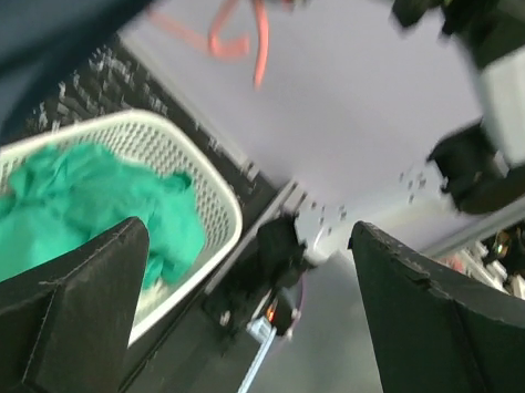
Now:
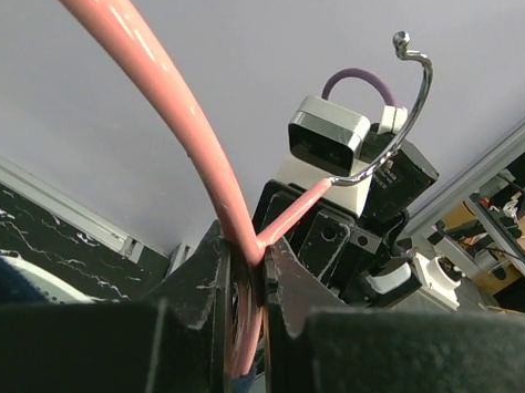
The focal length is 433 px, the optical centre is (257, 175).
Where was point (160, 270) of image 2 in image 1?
[267, 194]
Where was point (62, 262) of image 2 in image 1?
hidden
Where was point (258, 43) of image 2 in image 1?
out of view
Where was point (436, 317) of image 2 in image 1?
on the gripper
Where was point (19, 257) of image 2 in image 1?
[166, 136]
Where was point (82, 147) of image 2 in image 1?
[230, 71]
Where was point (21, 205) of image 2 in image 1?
[174, 103]
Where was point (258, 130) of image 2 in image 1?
[390, 80]
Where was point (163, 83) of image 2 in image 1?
moved
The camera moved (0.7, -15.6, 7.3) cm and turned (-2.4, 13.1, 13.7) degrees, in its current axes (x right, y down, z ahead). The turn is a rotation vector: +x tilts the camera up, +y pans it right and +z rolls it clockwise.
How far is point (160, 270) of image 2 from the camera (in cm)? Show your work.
Match in image 1: (267, 194)
Lens distortion: small
With the camera's turn undone = (267, 194) rotated by (2.4, -13.1, -13.7) degrees = (170, 185)
Parallax in y = 185 - 270 = -85 px
Pixels from centre = 185 - 175 = 10 px
Depth = (focal length * move down - pixels from centre * move ahead) / parallax = (433 * (-15.6) - 10 * 7.3) / (-85) = (-6754.8 - 73) / (-85) = -6827.8 / (-85) = 80.3 cm
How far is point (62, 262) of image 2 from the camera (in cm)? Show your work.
Match in image 1: hidden, so can't triangulate
Estimated depth: about 66.1 cm
